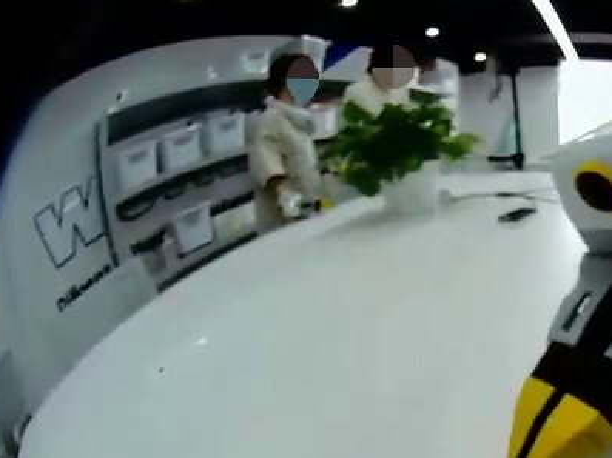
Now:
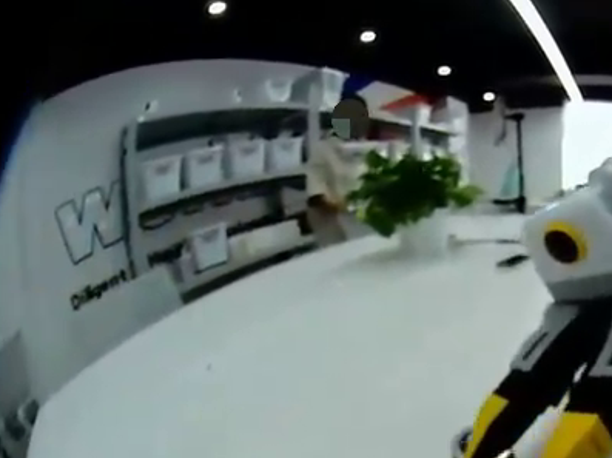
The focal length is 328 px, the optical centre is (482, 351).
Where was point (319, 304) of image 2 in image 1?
[291, 277]
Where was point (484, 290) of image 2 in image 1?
[486, 248]
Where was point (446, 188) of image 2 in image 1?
[436, 138]
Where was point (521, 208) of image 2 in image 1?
[520, 165]
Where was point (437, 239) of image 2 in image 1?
[428, 196]
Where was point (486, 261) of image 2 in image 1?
[486, 216]
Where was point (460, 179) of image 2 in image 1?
[451, 129]
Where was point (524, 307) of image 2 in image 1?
[535, 269]
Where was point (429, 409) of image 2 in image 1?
[417, 425]
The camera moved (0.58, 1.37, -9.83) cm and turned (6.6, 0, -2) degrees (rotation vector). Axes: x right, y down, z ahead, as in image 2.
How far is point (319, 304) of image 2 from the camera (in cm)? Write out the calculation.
Same point in image 1: (291, 277)
Lens distortion: too large to triangulate
Estimated depth ≈ 55.8 cm
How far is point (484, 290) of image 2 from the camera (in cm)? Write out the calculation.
Same point in image 1: (486, 248)
Lens distortion: small
With the camera's turn undone = (486, 248) rotated by (-6.6, 0, 2) degrees = (489, 288)
Shift in x = 489 - 484 = 5 px, too small to triangulate
Estimated depth ≈ 56.9 cm
